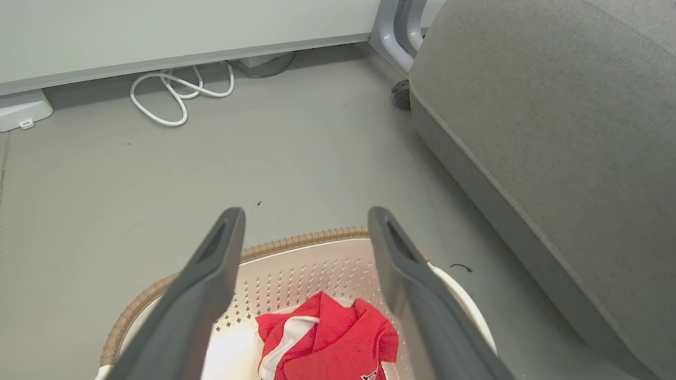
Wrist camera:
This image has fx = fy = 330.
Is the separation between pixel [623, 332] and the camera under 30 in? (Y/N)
Y

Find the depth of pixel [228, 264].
3.3 in

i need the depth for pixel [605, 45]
12.8 in

